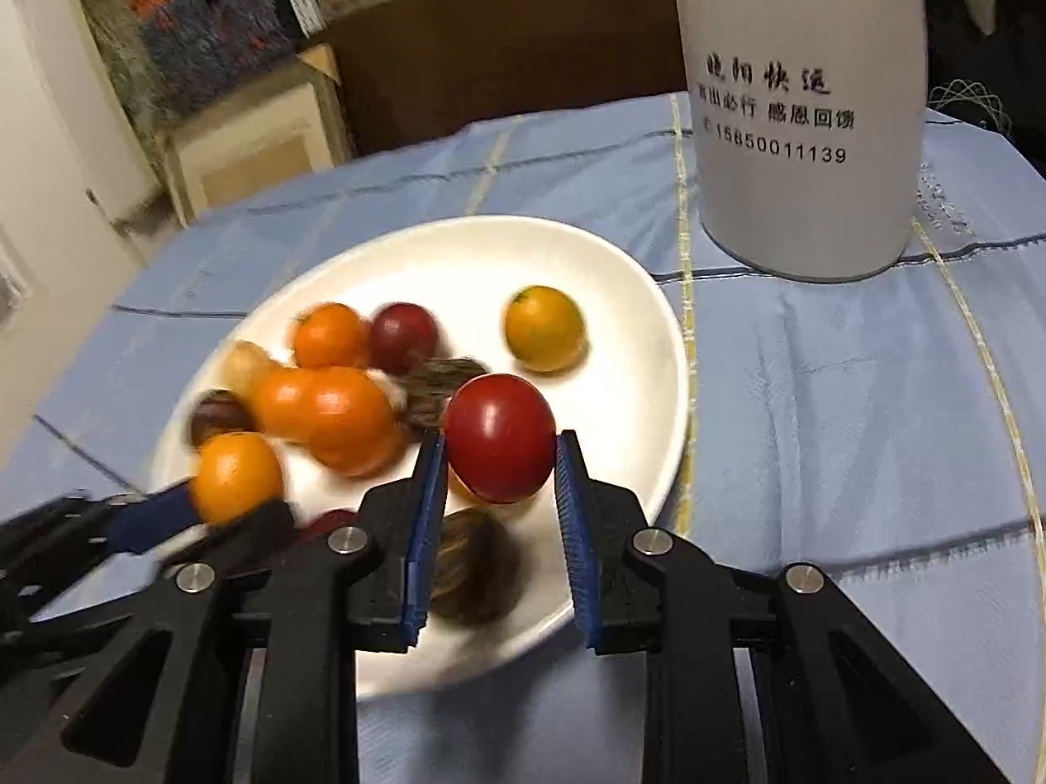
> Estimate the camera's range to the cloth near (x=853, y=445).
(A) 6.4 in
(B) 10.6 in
A
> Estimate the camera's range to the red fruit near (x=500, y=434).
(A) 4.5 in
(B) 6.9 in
A
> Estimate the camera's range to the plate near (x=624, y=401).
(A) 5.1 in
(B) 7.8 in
B
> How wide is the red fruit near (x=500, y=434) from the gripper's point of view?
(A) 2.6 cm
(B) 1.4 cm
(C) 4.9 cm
A
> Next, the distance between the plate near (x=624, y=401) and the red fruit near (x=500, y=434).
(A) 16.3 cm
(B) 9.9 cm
B
